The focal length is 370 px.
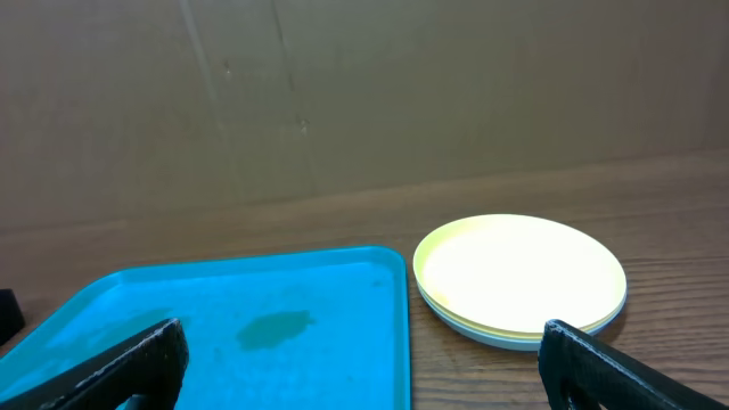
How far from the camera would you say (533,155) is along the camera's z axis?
59.2cm

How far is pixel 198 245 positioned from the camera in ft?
1.853

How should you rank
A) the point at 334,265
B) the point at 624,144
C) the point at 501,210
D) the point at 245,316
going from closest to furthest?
the point at 245,316 < the point at 334,265 < the point at 501,210 < the point at 624,144

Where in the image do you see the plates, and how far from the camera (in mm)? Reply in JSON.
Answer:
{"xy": [518, 279], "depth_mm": 361}

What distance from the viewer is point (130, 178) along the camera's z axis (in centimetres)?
68.6

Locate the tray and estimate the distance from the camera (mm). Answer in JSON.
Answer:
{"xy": [228, 330], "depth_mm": 375}

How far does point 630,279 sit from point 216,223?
57.1cm

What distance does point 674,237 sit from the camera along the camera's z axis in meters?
0.388

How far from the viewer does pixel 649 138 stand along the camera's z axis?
56.2cm

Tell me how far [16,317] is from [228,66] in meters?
0.431

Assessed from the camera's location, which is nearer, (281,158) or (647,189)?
(647,189)

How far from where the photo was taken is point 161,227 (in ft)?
2.132

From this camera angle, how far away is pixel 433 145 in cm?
60.2

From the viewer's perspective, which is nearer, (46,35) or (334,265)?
(334,265)

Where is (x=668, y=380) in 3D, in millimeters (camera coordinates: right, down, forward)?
(52, 30, 63)

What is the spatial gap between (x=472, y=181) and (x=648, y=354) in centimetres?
35.8

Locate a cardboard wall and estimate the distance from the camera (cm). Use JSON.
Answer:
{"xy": [341, 92], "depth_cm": 58.3}

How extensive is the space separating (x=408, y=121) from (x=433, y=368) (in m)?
0.396

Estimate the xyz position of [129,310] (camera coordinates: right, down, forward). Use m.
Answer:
(-0.276, 0.127, 0.435)

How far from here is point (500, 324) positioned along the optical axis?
12.27 inches
